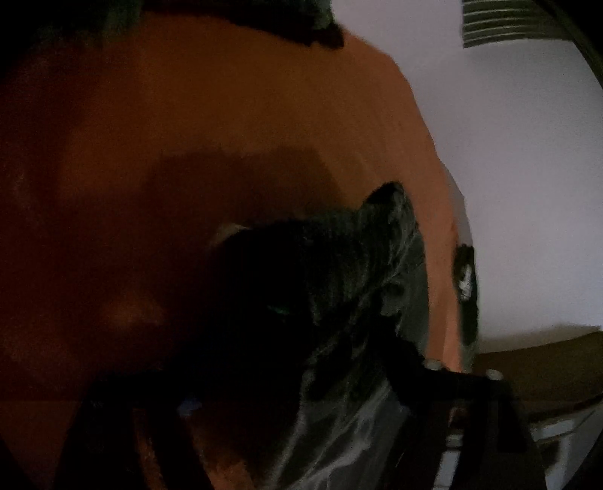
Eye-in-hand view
How far off is the spot at <433, 404> from whoever took this picture? Answer in millimetres. 51 millimeters.
